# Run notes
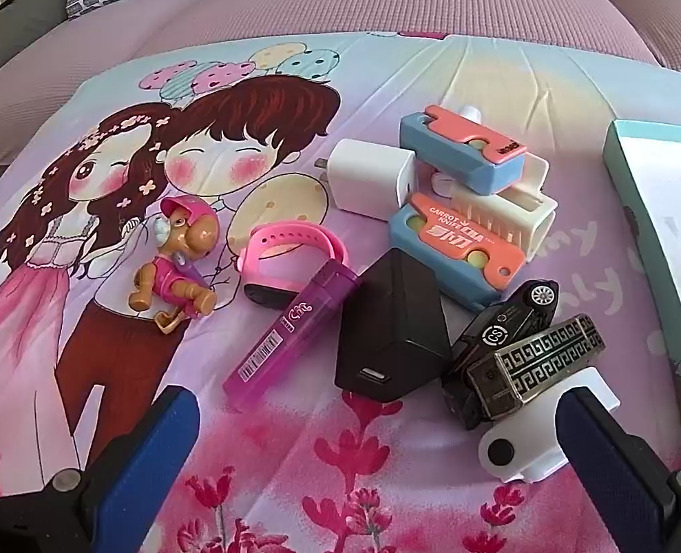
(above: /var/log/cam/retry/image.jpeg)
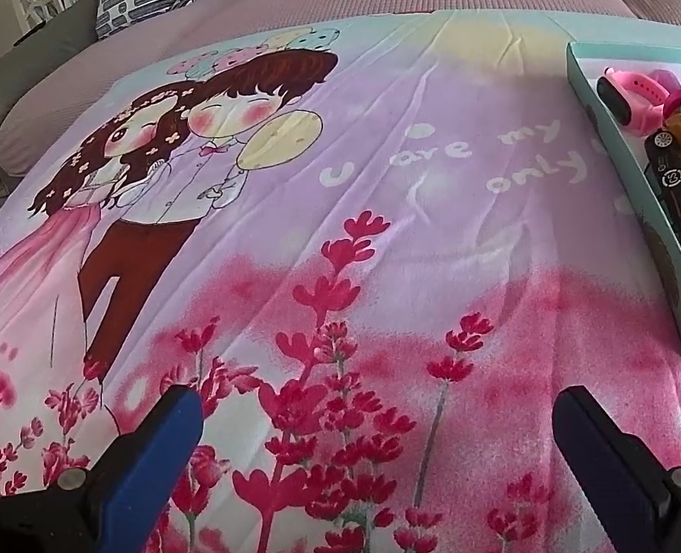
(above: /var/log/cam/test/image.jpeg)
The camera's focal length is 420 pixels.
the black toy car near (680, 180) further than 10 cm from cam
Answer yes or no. Yes.
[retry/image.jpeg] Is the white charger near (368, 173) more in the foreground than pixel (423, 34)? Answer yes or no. Yes.
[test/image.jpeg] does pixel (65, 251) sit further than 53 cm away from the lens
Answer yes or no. No.
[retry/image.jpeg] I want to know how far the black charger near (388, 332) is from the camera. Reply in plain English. Roughly 15.1 cm.
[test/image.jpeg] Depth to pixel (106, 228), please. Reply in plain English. About 27.3 cm.
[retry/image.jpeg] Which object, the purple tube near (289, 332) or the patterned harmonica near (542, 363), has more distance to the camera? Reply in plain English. The purple tube is further away.
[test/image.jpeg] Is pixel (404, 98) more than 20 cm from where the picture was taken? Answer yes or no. Yes.
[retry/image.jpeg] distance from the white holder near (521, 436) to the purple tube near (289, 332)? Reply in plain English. roughly 10.3 cm
